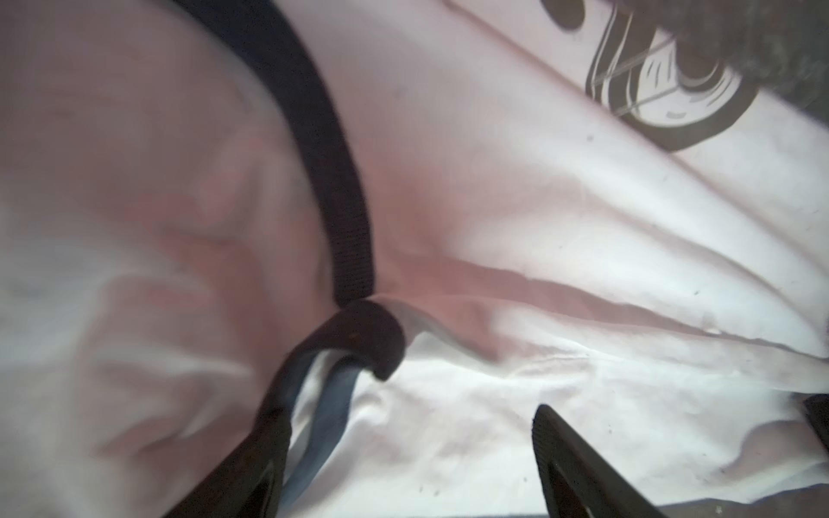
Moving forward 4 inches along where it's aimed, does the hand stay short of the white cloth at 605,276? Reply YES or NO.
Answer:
NO
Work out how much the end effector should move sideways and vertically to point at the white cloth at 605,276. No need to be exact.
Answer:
right 4 inches and up 1 inch
